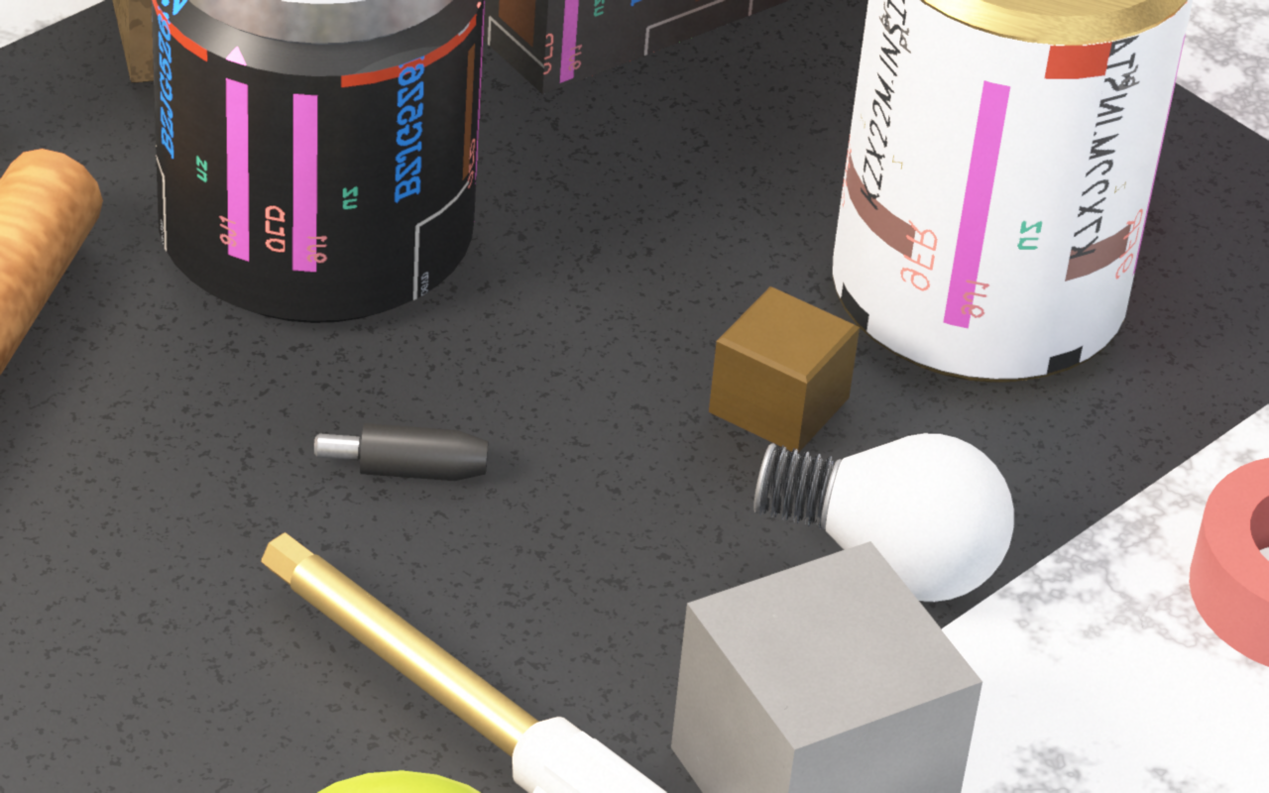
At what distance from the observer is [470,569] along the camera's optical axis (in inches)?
31.20

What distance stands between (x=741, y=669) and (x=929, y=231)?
0.497ft

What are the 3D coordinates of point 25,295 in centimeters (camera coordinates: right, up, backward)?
(-14.3, 2.4, -82.3)

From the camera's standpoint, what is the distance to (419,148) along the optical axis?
2.689 ft

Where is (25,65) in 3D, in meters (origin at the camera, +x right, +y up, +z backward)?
(-0.160, 0.087, -0.919)

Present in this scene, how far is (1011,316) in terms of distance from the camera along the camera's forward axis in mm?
832

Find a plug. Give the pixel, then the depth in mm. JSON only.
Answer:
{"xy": [408, 452], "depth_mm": 805}

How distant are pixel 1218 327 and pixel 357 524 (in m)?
0.23

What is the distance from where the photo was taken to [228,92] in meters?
0.80

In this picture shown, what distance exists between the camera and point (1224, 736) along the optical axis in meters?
0.77

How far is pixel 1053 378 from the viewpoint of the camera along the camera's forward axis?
2.804 ft

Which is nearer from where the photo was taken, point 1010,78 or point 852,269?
point 1010,78

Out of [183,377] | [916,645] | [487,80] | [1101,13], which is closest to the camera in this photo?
[916,645]

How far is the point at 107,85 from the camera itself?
36.03 inches

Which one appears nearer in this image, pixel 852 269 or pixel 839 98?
pixel 852 269

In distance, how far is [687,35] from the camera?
945 mm

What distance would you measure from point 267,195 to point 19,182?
0.221ft

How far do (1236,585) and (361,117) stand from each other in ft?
0.74

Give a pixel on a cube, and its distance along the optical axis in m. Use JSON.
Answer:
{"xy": [823, 685], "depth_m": 0.712}
